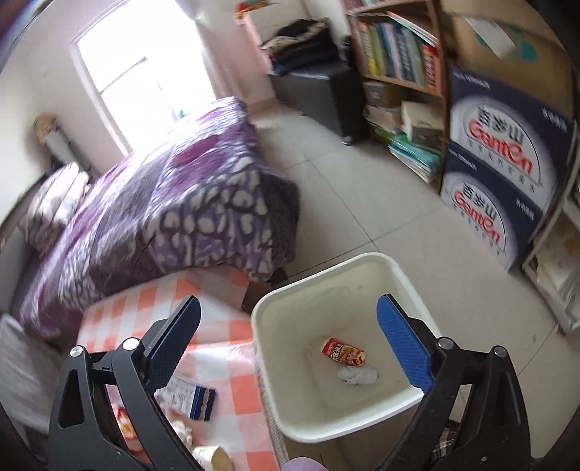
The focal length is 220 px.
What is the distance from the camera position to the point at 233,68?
65.85 inches

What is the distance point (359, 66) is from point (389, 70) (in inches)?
6.32

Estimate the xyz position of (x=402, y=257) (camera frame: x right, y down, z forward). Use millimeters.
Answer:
(317, 59, 575)

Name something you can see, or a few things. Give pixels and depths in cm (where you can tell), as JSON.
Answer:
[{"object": "purple patterned quilt", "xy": [181, 214], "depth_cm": 41.4}, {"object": "bookshelf", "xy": [399, 54]}, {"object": "torn blue-edged box", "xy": [192, 397], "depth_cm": 22.0}, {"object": "red snack wrapper", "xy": [343, 350], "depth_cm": 40.6}, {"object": "white bin", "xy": [272, 308], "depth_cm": 32.4}, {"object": "crumpled white tissue", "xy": [359, 375], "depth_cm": 36.6}]

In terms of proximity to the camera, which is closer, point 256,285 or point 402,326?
point 402,326

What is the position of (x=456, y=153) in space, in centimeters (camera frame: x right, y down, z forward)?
(47.8, -24.0, 47.5)

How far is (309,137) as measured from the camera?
4.043ft

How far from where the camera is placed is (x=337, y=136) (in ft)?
3.770

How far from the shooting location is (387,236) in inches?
25.10

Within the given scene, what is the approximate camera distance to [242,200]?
41.4 cm

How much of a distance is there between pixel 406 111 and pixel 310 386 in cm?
85.3

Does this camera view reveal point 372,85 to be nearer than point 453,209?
No

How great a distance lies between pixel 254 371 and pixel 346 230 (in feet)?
1.777

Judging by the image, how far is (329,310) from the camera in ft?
1.271

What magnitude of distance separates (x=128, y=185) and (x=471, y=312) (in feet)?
3.796

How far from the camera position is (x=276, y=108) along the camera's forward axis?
1.924 m

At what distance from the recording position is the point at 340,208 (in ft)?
2.544

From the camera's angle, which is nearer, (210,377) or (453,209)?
(210,377)
